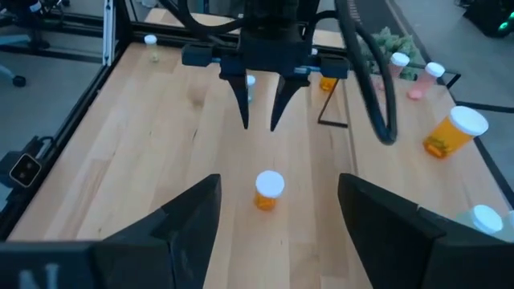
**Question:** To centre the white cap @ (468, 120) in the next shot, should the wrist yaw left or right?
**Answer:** right

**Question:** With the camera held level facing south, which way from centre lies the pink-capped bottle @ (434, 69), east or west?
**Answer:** west

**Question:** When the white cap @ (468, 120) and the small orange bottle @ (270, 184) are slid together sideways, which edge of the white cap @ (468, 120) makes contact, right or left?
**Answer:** left

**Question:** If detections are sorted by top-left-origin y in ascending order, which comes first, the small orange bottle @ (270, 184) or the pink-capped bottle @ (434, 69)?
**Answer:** the pink-capped bottle

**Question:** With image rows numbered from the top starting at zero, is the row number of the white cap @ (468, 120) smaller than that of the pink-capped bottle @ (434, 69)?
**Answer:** no

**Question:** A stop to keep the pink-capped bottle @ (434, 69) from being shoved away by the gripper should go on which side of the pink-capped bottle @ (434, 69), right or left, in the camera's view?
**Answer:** right

